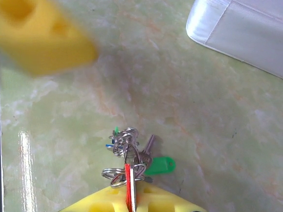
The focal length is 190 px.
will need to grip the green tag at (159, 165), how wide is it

21mm

